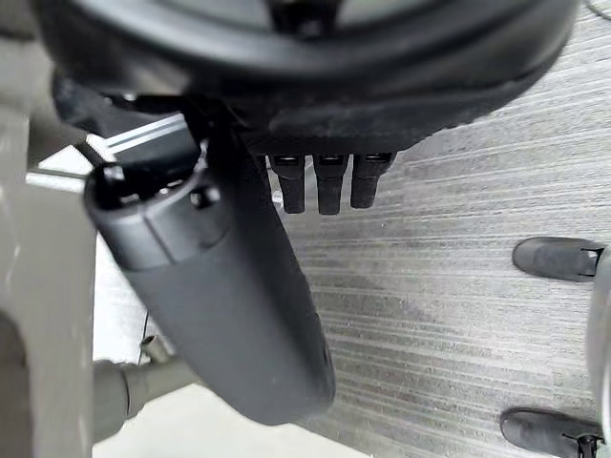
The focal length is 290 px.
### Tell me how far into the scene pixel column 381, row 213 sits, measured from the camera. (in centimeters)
Somewhere near 62.1 centimeters.

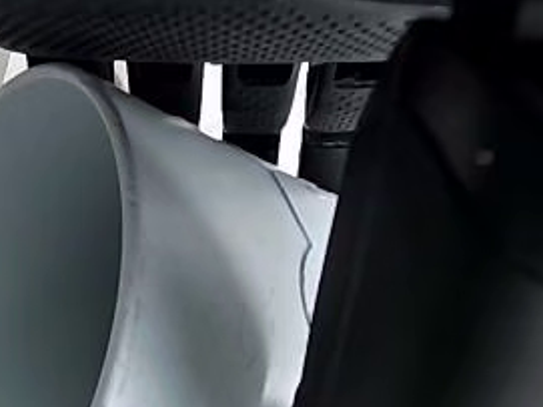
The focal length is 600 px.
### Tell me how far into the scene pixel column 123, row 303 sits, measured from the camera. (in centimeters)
Somewhere near 6.9 centimeters.

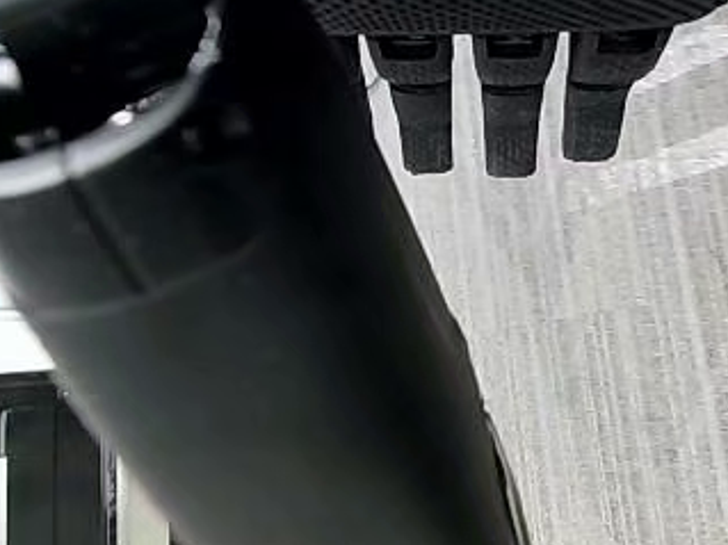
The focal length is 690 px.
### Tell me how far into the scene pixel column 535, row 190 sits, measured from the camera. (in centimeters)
Somewhere near 89.5 centimeters.

